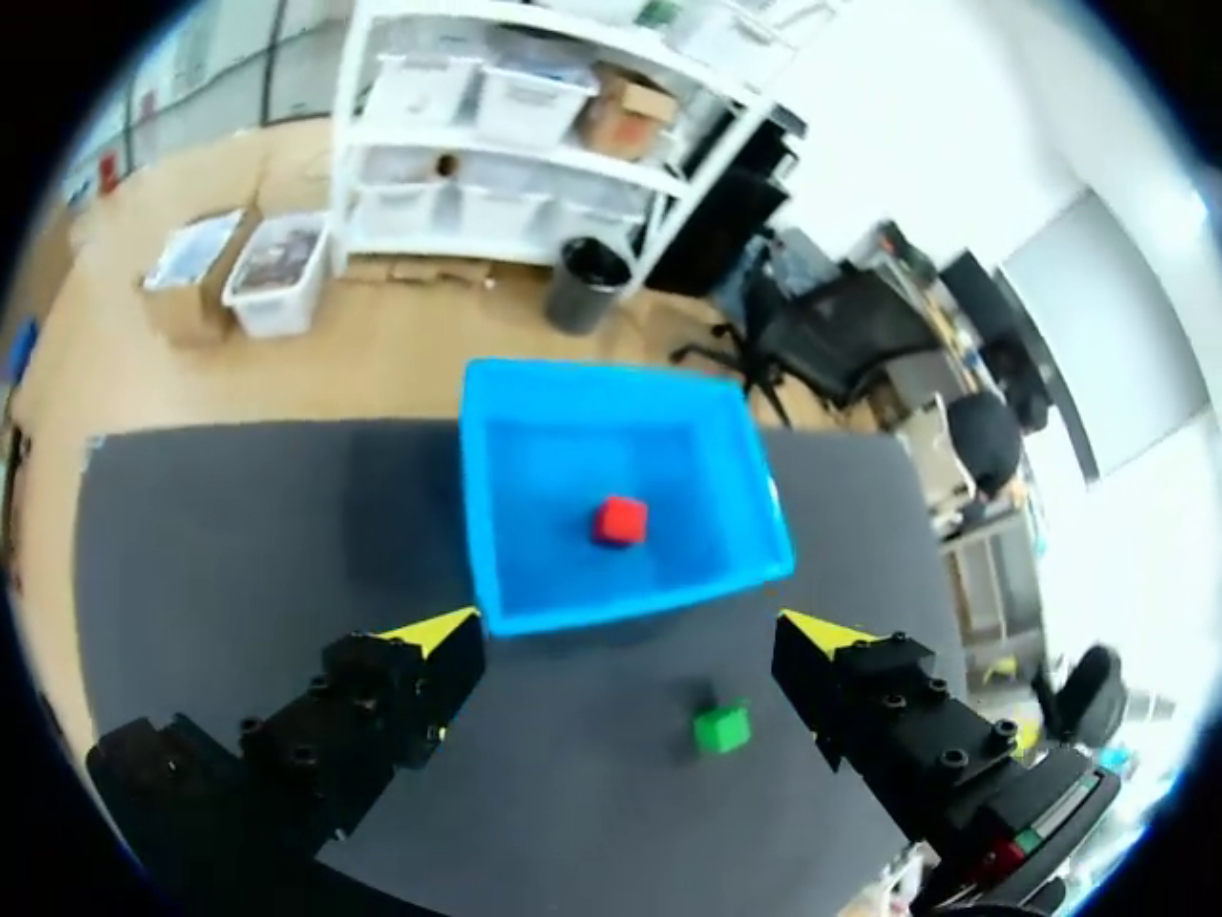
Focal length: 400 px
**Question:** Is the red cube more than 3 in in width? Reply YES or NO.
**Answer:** NO

